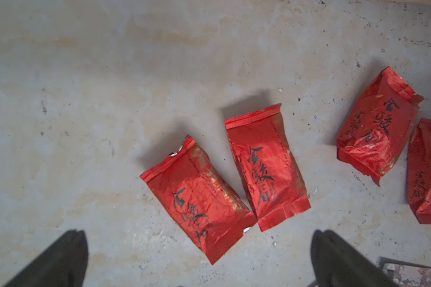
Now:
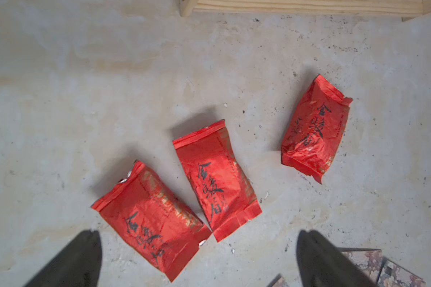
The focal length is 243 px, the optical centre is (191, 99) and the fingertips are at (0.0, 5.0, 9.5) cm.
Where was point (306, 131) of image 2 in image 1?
[370, 127]
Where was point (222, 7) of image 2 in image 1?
out of view
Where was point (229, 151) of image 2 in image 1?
[283, 139]
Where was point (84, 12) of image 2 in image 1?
out of view
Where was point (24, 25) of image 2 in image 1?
out of view
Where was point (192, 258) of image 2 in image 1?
[234, 243]
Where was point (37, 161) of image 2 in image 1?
[91, 125]
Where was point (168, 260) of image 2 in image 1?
[211, 241]
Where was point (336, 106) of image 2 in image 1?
[405, 103]
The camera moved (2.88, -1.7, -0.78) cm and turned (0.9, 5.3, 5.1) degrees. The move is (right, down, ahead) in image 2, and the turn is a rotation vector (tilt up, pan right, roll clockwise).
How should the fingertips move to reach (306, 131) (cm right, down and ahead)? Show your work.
In image 1: (370, 127)
Lens distortion: small
Without the rotation = (370, 127) rotated by (-0.9, -5.3, -5.1) degrees = (339, 115)
Shift in x = 339 - 306 = 33 px
Pixels from centre = 339 - 191 = 148 px
Depth = (focal length * move right - pixels from centre * move ahead) / shift = (243 * 2.88 - 148 * (-0.78)) / 33 = (699.84 - (-115.44)) / 33 = 815.28 / 33 = 24.7 cm
Right of the camera ~ 11.6 cm
Down from the camera ~ 3.0 cm
Offset = (right, down, depth) - fingertips = (11.6, 3.0, 24.7) - (0.0, 5.0, 9.5) = (11.6, -2.0, 15.2) cm
Would the fingertips close on that exact spot? no
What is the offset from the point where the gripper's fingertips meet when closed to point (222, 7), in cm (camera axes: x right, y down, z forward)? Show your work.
In image 1: out of view, so can't triangulate
Depth ~ 23.0 cm
Right of the camera ~ 2.9 cm
Down from the camera ~ -8.2 cm
Offset = (right, down, depth) - fingertips = (2.9, -8.2, 23.0) - (0.0, 5.0, 9.5) = (2.9, -13.2, 13.5) cm
Would the fingertips close on that exact spot? no
